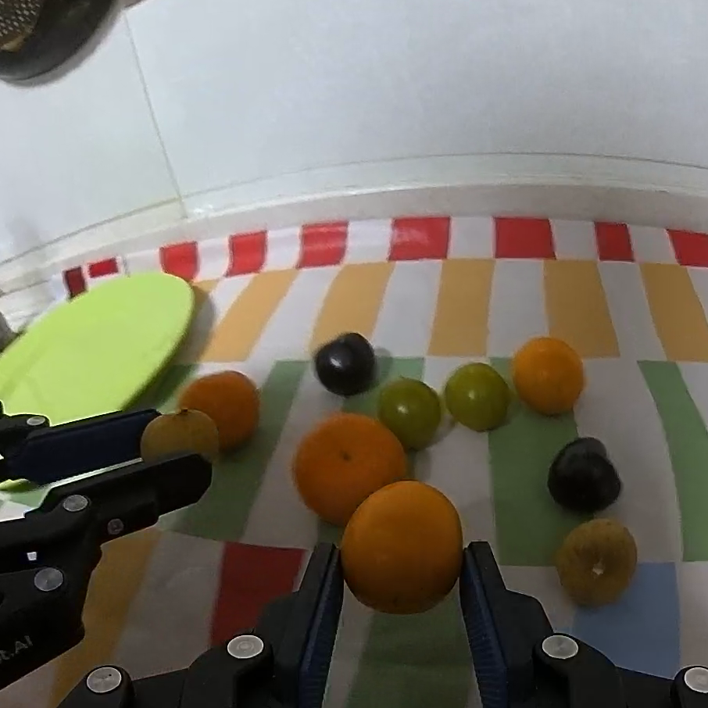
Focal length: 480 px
open gripper how much for the small orange near (404, 536)? Report lengths in millimeters.
Answer:
29
Distance of the green plate from the lens? Report lengths in millimeters.
Answer:
305
hey which is further back, the striped cloth or the yellowish fruit near (595, 560)
Answer:
striped cloth
